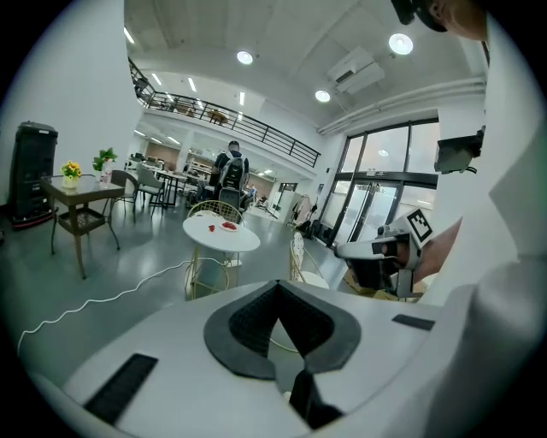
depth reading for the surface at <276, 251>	2.6 metres
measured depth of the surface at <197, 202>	2.3 metres
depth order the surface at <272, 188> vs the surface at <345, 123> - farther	the surface at <272, 188>
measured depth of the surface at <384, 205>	3.0 metres
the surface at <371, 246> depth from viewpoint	0.2 metres
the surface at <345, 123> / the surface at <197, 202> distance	5.6 metres
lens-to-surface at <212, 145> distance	4.8 metres
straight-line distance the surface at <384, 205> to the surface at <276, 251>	3.2 metres
